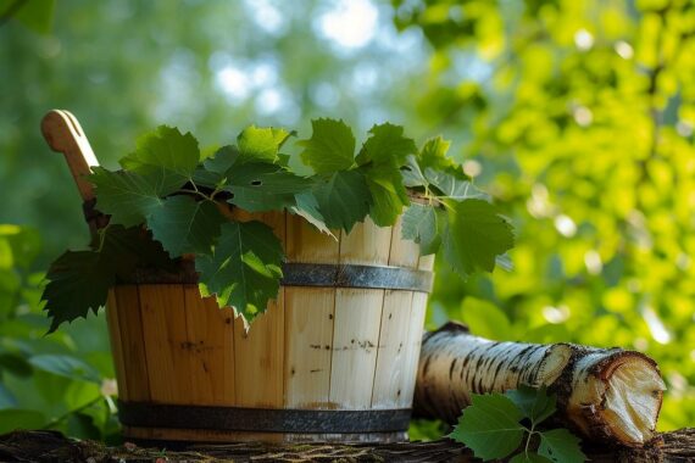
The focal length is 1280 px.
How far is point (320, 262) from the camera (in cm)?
110.3
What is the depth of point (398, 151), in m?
1.10
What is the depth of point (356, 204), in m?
1.08
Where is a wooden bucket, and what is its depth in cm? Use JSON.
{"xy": [283, 350], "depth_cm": 110.3}
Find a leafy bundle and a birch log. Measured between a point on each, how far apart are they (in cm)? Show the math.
Leafy bundle: pixel (262, 178), depth ≈ 104.2 cm
Birch log: pixel (557, 367), depth ≈ 110.1 cm
Gap across the image ≈ 29.6 cm
Depth gap = 110.1 - 104.2 = 5.9 cm
Total distance = √(gap across the image² + depth gap²) = √(29.6² + 5.9²) = 30.2 cm
